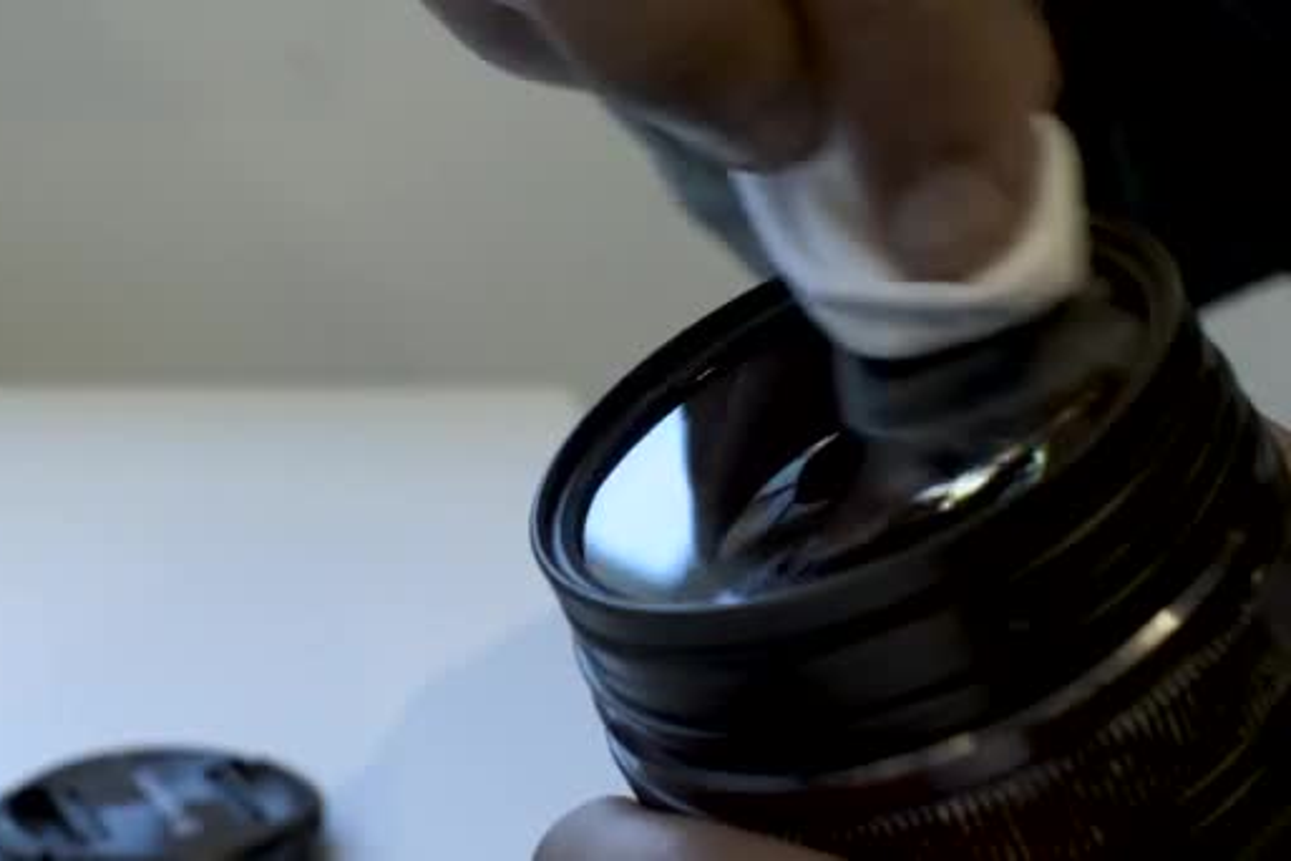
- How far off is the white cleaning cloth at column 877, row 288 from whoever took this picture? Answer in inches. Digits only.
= 14.0
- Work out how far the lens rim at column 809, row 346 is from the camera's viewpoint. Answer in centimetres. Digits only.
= 39.3
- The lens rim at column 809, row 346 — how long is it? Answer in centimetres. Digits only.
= 7.8
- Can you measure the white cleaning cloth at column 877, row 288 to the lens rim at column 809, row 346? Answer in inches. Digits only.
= 1.5
